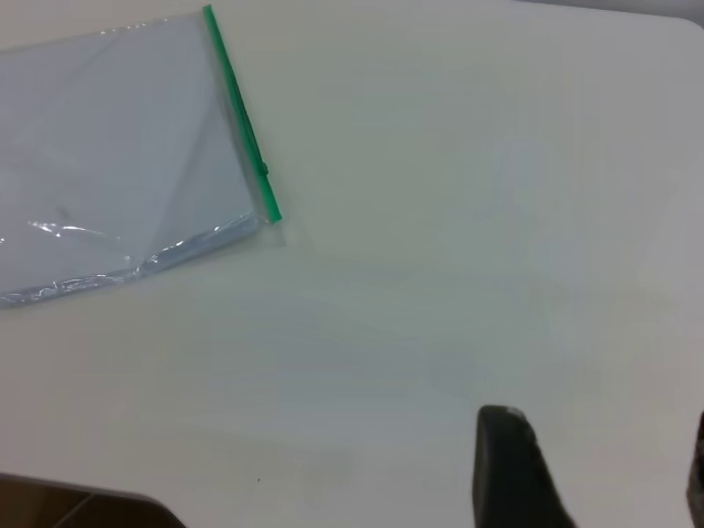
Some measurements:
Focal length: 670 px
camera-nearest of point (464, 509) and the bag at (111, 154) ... point (464, 509)
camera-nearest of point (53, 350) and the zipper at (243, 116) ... point (53, 350)
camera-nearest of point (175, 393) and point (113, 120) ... point (175, 393)
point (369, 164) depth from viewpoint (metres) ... 0.604
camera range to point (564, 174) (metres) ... 0.599
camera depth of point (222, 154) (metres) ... 0.608
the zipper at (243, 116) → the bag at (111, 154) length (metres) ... 0.124
